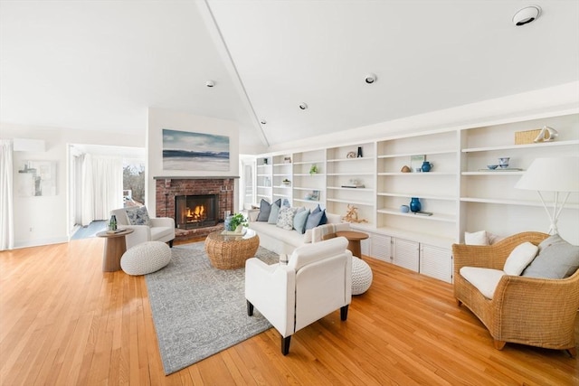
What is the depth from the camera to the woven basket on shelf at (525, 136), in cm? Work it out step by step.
Edges: (514, 136), (540, 133)
Actual size across the line of sight ≈ 31.5 cm
Size in pixels = √((540 − 514)² + (136 − 133)²) = 26 px
Focal length ≈ 240 px
Depth = focal length × actual size / size in pixels = 240 × 31.5 / 26 = 290.8 cm
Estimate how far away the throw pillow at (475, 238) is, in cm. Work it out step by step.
Edges: (464, 238), (488, 238)
Actual size across the line of sight ≈ 30.4 cm
Size in pixels = 488 − 464 = 24 px
Depth = focal length × actual size / size in pixels = 240 × 30.4 / 24 = 304.0 cm
